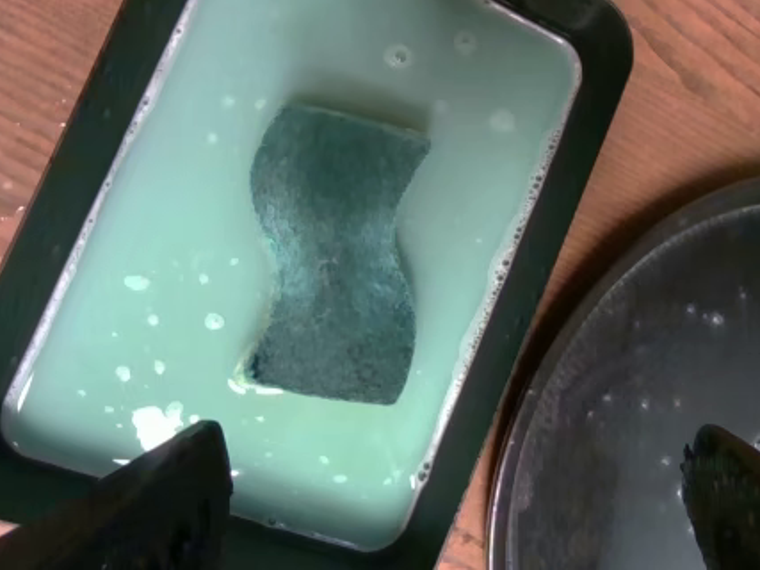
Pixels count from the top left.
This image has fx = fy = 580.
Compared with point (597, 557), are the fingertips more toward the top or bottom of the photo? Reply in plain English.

The fingertips are nearer the top of the photo than point (597, 557).

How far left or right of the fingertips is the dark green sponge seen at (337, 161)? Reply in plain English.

In the left-right direction, the dark green sponge seen at (337, 161) is displaced from the claw by 4.7 centimetres left.

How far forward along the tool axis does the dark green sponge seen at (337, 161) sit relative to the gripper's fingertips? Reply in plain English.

The forward offset of the dark green sponge seen at (337, 161) from the gripper's fingertips along the tool axis is 14.8 centimetres.

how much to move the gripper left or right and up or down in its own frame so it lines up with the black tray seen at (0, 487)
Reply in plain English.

The sideways and vertical offset from the gripper's axis to the black tray seen at (0, 487) is 16.7 centimetres left and 9.8 centimetres down.

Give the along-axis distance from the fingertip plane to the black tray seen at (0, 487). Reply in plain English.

The approach-axis offset between the TCP and the black tray seen at (0, 487) is 7.9 centimetres.

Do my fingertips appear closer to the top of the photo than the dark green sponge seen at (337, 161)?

No.

